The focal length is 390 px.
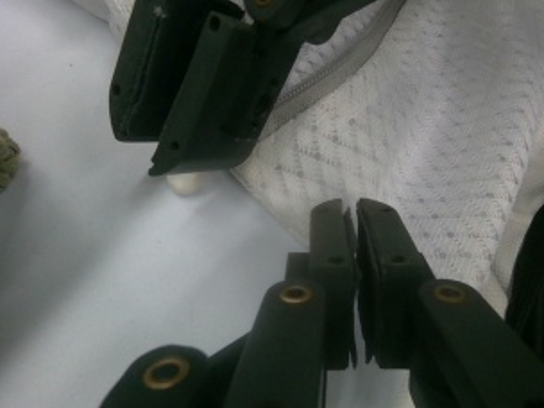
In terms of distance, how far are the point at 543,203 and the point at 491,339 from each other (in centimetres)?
24.9

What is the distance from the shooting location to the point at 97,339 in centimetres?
10.1

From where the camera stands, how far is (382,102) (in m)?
0.13

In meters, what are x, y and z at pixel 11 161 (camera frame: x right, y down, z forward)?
(-0.067, -0.011, 0.107)

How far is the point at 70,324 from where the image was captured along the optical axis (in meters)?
0.10

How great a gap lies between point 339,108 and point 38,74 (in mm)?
97

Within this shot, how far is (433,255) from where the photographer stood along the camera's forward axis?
0.10m

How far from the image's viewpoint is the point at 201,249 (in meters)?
0.11

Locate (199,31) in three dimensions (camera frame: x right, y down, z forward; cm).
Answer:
(-1.6, -3.9, 8.9)

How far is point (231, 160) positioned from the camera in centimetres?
9.7

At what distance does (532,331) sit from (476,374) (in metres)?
0.20

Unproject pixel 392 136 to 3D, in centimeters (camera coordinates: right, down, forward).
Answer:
(4.0, -2.2, 12.3)

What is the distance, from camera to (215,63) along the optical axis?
0.08m

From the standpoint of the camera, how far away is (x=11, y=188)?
114 mm

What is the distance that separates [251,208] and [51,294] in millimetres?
56

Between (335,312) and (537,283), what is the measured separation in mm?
205

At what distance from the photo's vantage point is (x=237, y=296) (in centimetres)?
10.7

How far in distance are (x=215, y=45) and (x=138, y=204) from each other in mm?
57

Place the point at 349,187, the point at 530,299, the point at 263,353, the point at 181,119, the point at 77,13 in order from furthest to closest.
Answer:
the point at 530,299 → the point at 77,13 → the point at 349,187 → the point at 181,119 → the point at 263,353

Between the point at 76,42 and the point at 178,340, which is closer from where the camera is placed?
the point at 178,340

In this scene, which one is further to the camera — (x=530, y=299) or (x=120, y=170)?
(x=530, y=299)

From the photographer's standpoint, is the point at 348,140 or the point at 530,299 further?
the point at 530,299

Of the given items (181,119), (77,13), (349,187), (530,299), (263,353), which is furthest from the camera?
(530,299)
